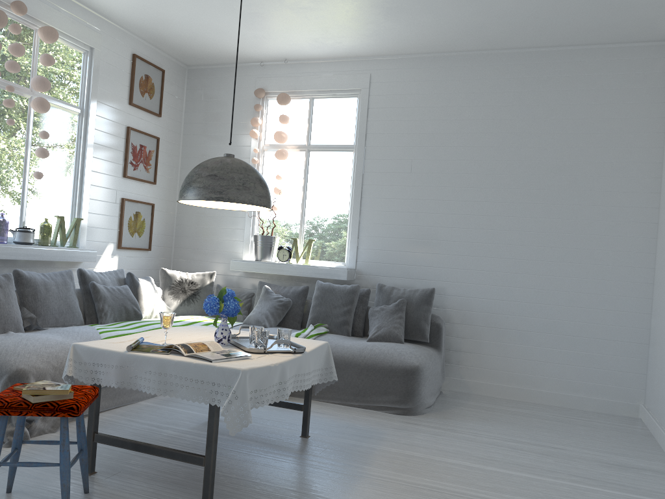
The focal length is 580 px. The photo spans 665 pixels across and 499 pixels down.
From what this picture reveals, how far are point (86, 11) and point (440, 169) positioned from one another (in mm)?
4038

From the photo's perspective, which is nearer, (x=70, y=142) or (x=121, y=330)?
(x=121, y=330)

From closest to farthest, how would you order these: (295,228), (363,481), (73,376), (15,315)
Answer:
1. (73,376)
2. (363,481)
3. (15,315)
4. (295,228)

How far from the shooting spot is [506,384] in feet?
19.9

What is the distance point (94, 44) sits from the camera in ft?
19.6

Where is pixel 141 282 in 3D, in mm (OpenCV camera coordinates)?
(-1988, 240, 6007)

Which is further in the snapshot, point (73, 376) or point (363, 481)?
point (363, 481)

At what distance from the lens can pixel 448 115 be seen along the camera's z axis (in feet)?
20.8

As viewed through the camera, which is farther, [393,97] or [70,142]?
[393,97]

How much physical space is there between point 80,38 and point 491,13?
4.04m

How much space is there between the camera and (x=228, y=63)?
7.26 m

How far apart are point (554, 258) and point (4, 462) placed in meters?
5.12

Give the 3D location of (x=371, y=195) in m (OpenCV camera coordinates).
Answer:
(0.44, -0.74, 6.62)

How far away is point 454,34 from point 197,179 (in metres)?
3.65

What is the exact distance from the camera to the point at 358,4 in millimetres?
5326

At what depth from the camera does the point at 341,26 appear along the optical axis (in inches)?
231

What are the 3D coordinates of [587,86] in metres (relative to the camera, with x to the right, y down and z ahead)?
(2.60, -1.77, 5.87)

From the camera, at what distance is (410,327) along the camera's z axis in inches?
230

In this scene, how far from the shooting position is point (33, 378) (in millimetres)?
3782

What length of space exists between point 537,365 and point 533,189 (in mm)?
1830

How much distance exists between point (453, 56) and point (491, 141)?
105 cm

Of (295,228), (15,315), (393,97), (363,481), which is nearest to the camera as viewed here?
(363,481)

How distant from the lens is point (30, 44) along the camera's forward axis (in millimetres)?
5357
